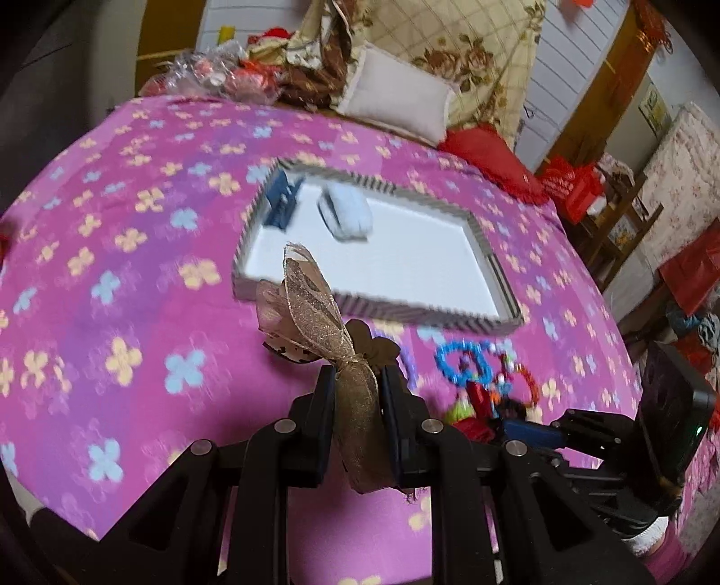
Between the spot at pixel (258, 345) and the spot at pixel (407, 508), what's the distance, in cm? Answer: approximately 18.6 cm
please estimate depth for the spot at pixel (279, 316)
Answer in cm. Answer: approximately 12.6 cm
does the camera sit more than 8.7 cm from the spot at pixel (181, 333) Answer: yep
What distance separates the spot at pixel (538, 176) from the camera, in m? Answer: approximately 1.171 m
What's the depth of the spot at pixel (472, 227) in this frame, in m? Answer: approximately 0.428 m
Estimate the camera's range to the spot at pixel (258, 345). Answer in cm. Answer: approximately 22.3 cm
